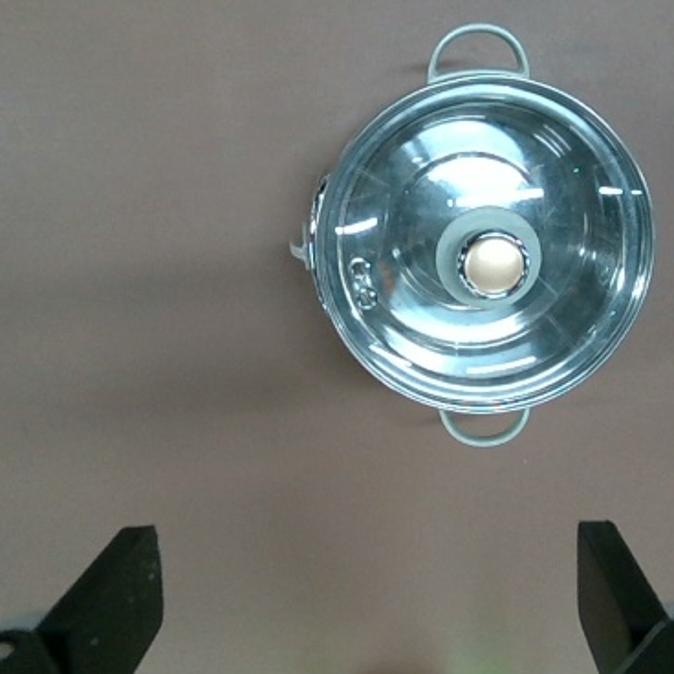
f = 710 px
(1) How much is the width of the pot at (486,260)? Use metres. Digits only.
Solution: 0.240
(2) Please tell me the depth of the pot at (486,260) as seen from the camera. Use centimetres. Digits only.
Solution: 45.1
